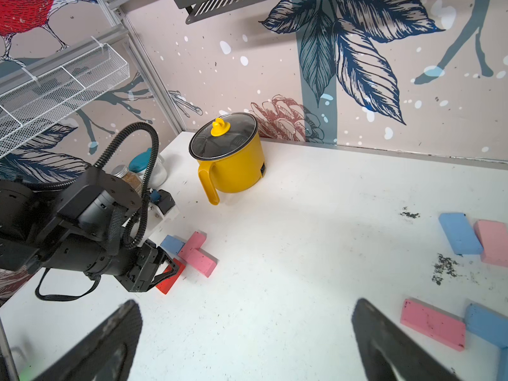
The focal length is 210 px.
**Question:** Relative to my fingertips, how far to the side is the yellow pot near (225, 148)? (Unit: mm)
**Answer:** 47 mm to the left

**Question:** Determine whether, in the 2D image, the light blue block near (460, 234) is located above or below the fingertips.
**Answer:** above

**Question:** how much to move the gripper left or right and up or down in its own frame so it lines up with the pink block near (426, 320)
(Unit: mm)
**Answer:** 227 mm to the right and 173 mm down

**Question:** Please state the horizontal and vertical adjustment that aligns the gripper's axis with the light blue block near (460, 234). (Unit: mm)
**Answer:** 321 mm to the right and 114 mm down

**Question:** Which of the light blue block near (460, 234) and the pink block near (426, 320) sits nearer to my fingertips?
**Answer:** the pink block

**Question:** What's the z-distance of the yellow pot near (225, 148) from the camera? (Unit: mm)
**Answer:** roughly 459 mm

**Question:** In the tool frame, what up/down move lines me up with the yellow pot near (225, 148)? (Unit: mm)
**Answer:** 46 mm down

